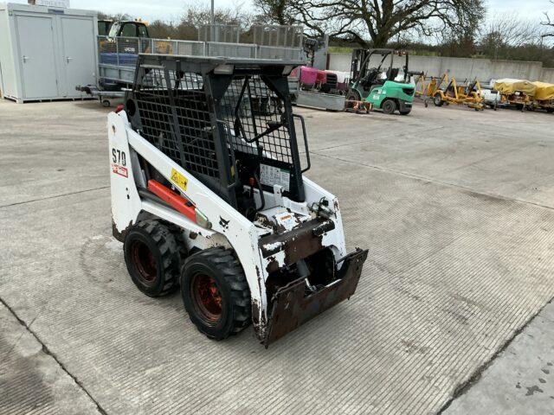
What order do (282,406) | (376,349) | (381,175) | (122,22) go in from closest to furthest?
1. (282,406)
2. (376,349)
3. (381,175)
4. (122,22)

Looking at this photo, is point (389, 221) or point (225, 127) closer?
point (225, 127)

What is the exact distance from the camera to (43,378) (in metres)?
2.72

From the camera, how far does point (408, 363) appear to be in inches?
122

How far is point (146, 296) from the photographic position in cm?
367

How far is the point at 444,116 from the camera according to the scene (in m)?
17.2

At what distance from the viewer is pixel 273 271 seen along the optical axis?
10.3 ft

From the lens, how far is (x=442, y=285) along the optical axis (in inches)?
165

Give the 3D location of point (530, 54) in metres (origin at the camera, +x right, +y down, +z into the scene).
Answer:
(16.96, -10.29, 29.94)

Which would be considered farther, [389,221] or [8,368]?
[389,221]

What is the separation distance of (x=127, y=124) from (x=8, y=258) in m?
1.77

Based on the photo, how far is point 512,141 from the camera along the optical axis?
12.3m

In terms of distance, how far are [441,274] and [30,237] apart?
4164 millimetres

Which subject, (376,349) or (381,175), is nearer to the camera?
(376,349)

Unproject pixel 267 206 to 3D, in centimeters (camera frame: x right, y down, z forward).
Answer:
(-8, -1, 374)

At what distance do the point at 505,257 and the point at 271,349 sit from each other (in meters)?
3.11

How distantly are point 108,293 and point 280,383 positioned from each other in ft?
5.56

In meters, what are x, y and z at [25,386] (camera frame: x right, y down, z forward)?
(-1.49, 1.06, 2.65)

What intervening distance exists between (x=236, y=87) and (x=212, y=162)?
699 millimetres

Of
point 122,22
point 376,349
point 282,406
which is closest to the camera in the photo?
point 282,406

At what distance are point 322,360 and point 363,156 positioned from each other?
6640mm

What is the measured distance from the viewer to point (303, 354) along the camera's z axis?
10.2ft

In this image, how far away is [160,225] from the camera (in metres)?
3.52
